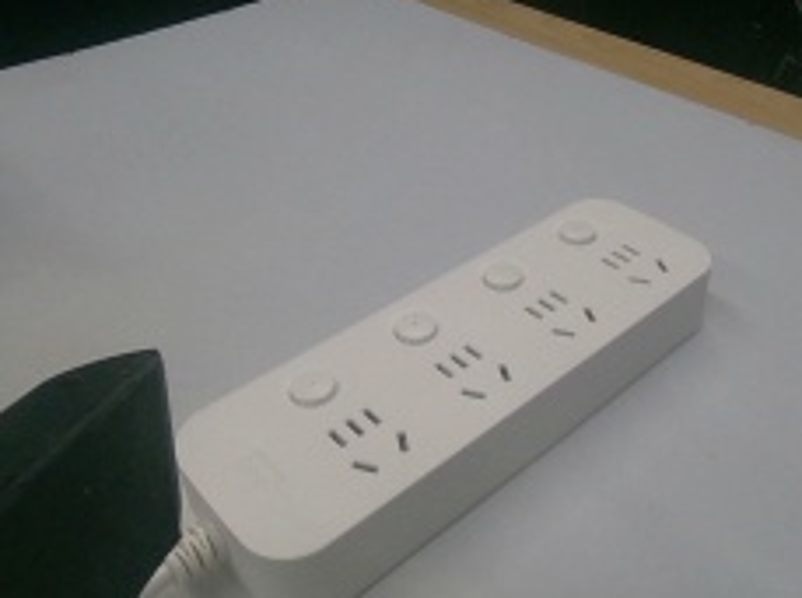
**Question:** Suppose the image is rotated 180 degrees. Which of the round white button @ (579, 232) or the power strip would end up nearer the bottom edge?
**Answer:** the round white button

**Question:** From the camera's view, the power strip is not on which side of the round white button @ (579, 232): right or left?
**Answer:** right

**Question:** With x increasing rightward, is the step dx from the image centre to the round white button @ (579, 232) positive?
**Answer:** yes

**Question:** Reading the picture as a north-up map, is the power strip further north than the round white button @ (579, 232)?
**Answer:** no

